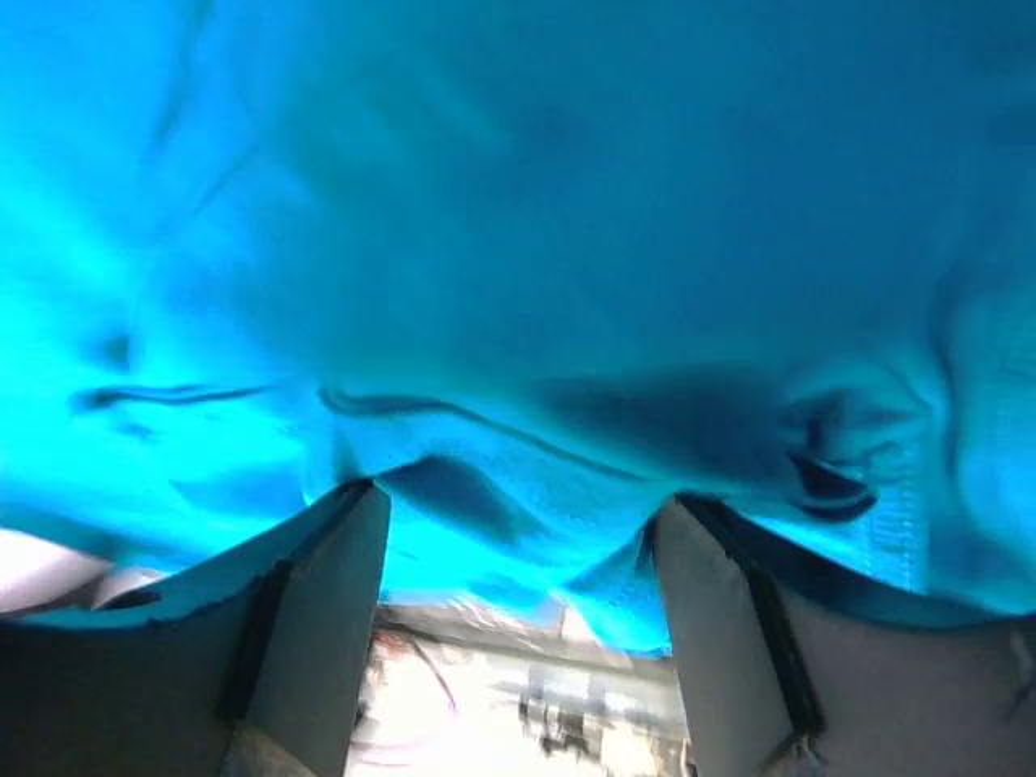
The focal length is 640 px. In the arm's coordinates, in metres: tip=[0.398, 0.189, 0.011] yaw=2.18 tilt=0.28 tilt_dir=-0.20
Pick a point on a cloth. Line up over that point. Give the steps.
Cloth: pixel (544, 266)
Where the gripper would land: (516, 478)
Gap right in the picture ~ 0.002 m
Gap up in the picture ~ 0.057 m
Picture right, in the arm's axes = (cos(yaw), sin(yaw)) = (cos(2.18), sin(2.18)) = (-0.572, 0.820)
Picture up, in the arm's axes = (-sin(yaw), cos(yaw)) = (-0.820, -0.572)
Move = gap right * picture right + gap up * picture up = 0.002 * (-0.572, 0.820) + 0.057 * (-0.820, -0.572) = (-0.048, -0.031) m
Target = tip + move = (0.398, 0.189) + (-0.048, -0.031) = (0.350, 0.158) m
Distance to move = sqrt((-0.048)**2 + (-0.031)**2) = 0.057 m
Lined up before moving (within 0.02 m)? 0.057 >= 0.02, so no
